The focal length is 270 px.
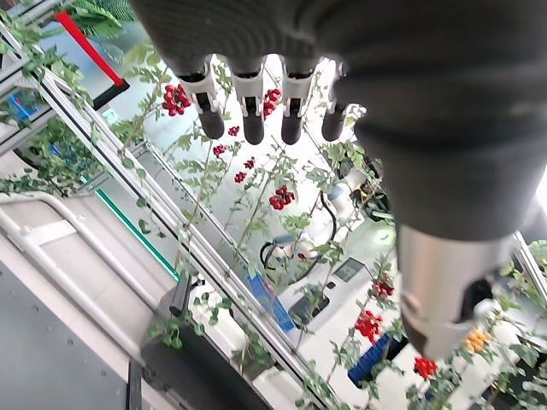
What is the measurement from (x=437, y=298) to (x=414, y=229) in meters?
0.034

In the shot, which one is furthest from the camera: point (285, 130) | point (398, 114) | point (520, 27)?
point (285, 130)

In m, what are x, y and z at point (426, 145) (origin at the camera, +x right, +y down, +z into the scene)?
(0.036, -0.018, 0.065)

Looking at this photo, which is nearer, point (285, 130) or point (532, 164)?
point (532, 164)

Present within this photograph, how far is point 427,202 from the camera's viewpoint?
74mm

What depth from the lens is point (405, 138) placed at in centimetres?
6.7

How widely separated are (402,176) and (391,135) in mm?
12

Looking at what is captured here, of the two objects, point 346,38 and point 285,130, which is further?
point 285,130

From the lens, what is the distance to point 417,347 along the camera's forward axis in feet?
0.417

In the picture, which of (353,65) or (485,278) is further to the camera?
(485,278)

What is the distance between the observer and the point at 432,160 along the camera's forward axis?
2.58 inches

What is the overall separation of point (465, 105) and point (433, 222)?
0.036 metres

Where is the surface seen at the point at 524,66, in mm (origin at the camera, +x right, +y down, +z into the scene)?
(43, -27, 47)

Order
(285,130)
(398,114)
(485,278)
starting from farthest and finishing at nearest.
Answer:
(285,130) → (485,278) → (398,114)

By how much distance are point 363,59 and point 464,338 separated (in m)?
0.132

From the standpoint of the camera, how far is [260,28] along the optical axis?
70mm

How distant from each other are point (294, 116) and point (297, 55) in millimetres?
103

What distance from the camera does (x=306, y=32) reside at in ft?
0.210

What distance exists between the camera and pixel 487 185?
65mm

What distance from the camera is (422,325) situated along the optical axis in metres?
0.118

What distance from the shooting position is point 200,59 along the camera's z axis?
9.0cm

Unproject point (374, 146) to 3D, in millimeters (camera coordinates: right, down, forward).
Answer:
(27, -21, 77)
